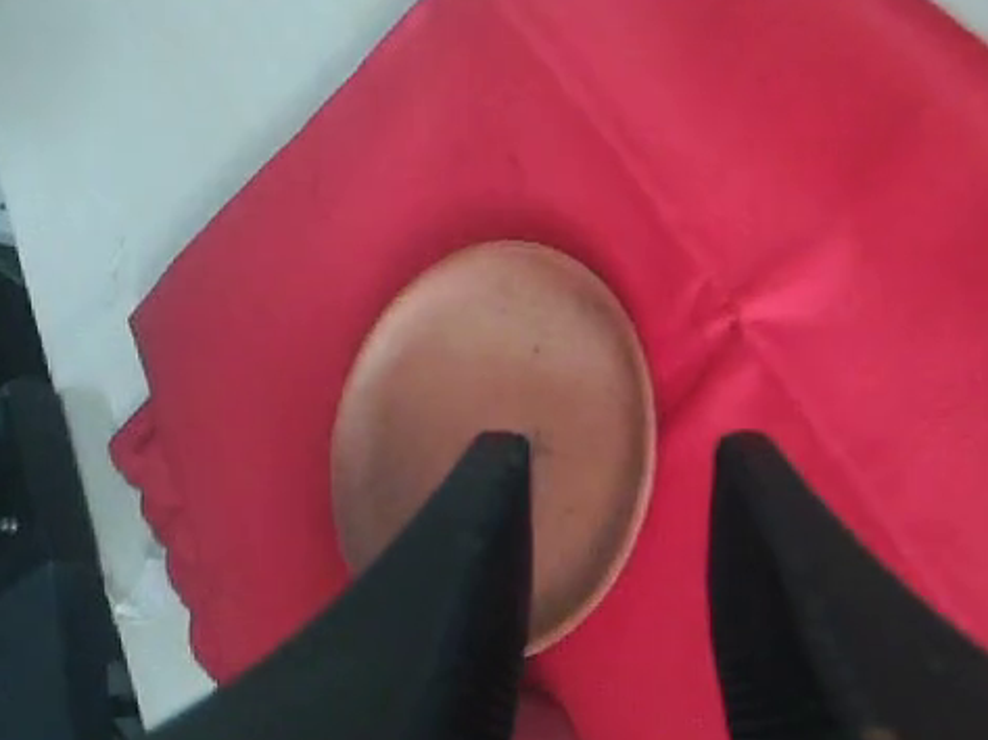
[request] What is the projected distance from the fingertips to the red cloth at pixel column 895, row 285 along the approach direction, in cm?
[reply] 19.1 centimeters
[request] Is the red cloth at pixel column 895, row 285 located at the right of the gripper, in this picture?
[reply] yes
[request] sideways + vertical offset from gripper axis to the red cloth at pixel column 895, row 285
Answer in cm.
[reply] right by 8.7 centimeters, down by 5.7 centimeters
